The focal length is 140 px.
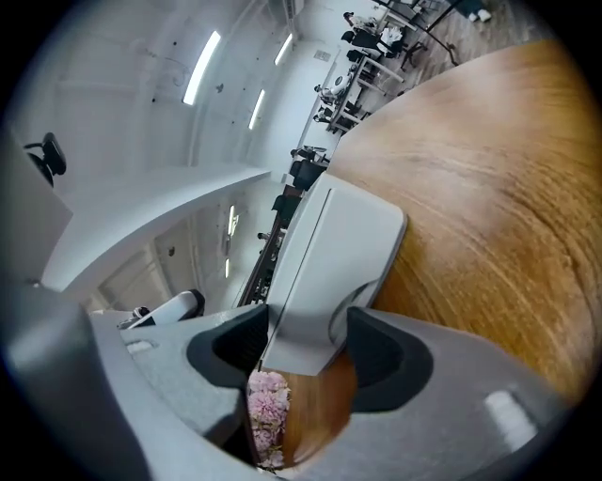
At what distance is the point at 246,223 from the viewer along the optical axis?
19.183ft

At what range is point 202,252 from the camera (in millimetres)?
4460

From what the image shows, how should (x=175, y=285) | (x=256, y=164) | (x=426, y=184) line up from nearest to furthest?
1. (x=426, y=184)
2. (x=175, y=285)
3. (x=256, y=164)

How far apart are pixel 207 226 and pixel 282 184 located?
10.644 ft

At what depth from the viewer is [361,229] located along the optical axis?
0.10 metres

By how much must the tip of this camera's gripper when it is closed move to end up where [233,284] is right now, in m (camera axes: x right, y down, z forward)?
(-3.190, 2.120, 5.947)

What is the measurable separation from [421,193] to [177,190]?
2.90 meters

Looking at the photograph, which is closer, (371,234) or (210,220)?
(371,234)

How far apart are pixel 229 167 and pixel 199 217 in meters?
1.76

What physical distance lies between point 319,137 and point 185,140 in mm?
4488

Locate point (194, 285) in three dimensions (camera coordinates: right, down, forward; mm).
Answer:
(-4078, 1796, 4446)

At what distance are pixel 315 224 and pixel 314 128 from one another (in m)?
6.24

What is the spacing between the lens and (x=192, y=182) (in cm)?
222.8

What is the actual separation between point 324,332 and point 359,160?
0.32 meters

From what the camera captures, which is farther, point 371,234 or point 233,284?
point 233,284

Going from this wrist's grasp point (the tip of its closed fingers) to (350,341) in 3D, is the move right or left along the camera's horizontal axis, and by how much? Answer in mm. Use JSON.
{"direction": "right", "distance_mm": 39}

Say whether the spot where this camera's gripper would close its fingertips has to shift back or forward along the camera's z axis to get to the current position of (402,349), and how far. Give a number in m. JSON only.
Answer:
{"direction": "back", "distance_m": 0.067}

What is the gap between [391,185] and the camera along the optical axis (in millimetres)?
139

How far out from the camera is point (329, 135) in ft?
15.64

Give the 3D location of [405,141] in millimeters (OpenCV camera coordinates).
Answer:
(124, -115, 128)

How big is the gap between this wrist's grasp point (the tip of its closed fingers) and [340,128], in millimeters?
3494

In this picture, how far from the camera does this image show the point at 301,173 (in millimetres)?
2811

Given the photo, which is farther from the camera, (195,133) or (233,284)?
(233,284)

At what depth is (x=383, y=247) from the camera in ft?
0.31

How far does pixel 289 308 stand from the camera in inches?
3.80

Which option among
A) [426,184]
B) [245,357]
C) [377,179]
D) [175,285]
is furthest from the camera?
[175,285]

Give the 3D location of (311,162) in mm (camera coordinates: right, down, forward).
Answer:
(192, -1538, 2716)
